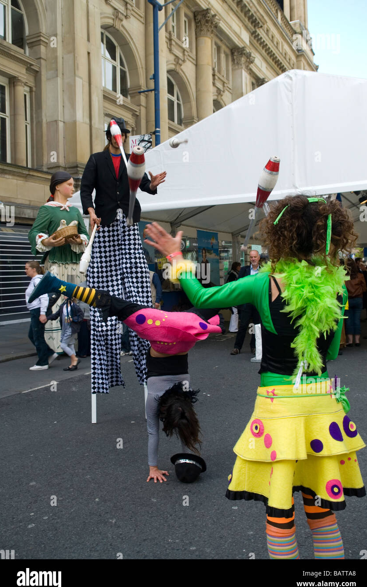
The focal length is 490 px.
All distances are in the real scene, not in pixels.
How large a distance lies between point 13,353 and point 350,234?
7.88m

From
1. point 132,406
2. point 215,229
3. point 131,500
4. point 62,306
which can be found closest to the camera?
point 131,500

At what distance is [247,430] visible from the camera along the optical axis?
2.04 metres

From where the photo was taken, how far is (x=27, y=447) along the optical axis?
4053 mm

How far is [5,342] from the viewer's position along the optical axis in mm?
10337

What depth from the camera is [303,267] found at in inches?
79.6

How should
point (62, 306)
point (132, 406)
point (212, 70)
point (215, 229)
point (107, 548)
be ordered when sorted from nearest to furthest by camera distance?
point (107, 548)
point (132, 406)
point (62, 306)
point (215, 229)
point (212, 70)

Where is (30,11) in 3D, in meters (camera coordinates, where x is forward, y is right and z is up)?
(15.97, -4.97, 9.12)

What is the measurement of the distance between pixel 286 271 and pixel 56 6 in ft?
57.0

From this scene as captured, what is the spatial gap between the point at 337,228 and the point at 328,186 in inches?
231

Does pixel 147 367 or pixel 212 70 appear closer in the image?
pixel 147 367

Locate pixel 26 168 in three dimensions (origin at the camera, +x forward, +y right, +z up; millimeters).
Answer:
(14731, -4695, 3736)

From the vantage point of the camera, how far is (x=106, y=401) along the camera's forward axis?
5441 mm

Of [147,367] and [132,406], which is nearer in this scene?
[147,367]

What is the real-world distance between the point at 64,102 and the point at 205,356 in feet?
38.8

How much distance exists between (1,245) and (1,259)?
0.43 meters

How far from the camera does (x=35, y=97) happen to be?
16343mm

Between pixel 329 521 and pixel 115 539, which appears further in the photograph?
pixel 115 539

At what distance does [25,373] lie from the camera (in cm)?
723

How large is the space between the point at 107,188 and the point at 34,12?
591 inches

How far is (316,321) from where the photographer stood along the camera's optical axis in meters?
1.99

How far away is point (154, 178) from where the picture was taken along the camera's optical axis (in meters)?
3.98

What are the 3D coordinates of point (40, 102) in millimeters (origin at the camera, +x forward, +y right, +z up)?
(16280, -4712, 6298)
